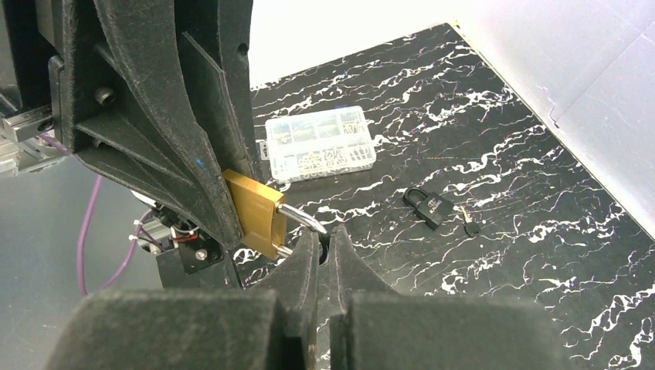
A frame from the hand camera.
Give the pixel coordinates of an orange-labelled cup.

orange-labelled cup not visible

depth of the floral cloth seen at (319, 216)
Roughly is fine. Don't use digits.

not in frame

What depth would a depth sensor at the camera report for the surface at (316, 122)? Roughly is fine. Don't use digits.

sixty-eight centimetres

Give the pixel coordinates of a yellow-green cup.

no yellow-green cup visible

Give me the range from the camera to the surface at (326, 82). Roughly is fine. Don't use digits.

seventy-eight centimetres

